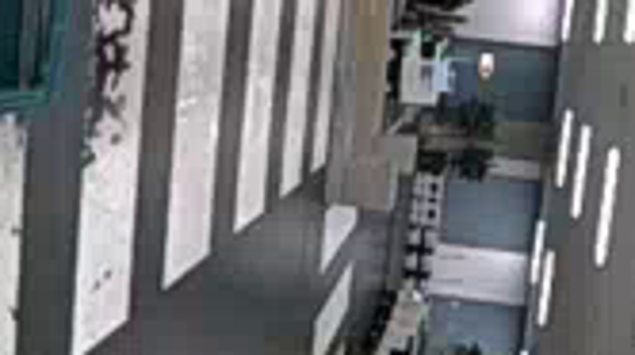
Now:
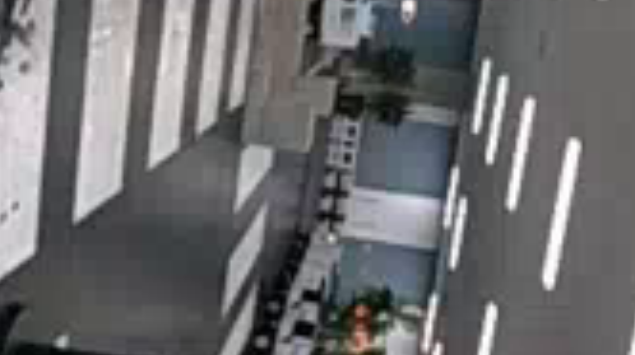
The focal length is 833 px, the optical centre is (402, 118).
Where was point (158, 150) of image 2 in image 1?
[244, 213]
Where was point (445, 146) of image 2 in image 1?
[530, 200]
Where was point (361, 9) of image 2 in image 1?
[439, 66]
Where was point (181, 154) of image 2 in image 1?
[267, 216]
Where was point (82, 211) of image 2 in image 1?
[171, 277]
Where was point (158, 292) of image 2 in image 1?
[247, 354]
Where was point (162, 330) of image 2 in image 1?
out of view
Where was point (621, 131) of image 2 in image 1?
out of view
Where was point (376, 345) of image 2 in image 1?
out of view
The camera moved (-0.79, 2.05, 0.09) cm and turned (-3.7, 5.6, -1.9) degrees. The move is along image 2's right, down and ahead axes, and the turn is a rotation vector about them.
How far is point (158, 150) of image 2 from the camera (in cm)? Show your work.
Match in image 1: (244, 213)
Lens distortion: small
Corrected for the turn = (244, 213) rotated by (3.7, -5.6, 1.9) degrees = (157, 154)
Disparity in y = 154 - 150 = 4 px, too small to triangulate
Depth by eye ≈ 423.5 cm
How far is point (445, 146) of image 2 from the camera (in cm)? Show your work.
Match in image 1: (530, 200)
Lens distortion: small
Corrected for the turn = (530, 200) rotated by (3.7, -5.6, 1.9) degrees = (445, 148)
Disparity in y = 148 - 146 = 2 px, too small to triangulate
Depth by eye ≈ 1367.1 cm
